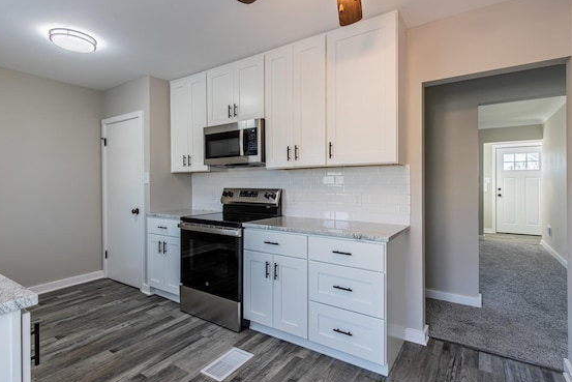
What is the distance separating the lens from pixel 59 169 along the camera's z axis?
11.6 feet

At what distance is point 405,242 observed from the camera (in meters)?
2.45

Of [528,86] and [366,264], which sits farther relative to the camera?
[528,86]

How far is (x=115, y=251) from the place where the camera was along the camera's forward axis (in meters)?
3.83

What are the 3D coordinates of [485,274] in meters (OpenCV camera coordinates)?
(2.67, 1.12, 4.33)

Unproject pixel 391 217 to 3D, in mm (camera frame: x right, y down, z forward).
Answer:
(845, 214, 2551)

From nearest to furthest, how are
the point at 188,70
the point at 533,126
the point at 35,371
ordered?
the point at 35,371
the point at 188,70
the point at 533,126

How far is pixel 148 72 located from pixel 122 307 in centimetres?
250

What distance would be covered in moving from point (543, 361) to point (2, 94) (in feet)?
17.3

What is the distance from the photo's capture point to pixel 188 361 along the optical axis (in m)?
2.17

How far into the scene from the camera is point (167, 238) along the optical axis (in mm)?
3237

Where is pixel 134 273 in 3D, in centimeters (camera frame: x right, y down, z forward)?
(-180, 98, 361)

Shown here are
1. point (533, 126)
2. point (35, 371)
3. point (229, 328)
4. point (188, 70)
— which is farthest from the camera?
point (533, 126)

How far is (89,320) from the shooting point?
2759mm

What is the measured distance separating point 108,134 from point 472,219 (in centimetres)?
433

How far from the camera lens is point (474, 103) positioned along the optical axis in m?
3.10

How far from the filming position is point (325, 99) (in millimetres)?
2494

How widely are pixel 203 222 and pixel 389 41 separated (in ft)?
6.80

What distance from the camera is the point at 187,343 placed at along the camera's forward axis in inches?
95.4

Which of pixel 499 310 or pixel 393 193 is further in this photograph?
pixel 499 310

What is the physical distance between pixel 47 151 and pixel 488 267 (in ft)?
19.8

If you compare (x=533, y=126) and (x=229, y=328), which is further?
(x=533, y=126)

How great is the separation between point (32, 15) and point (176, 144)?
1.71 metres
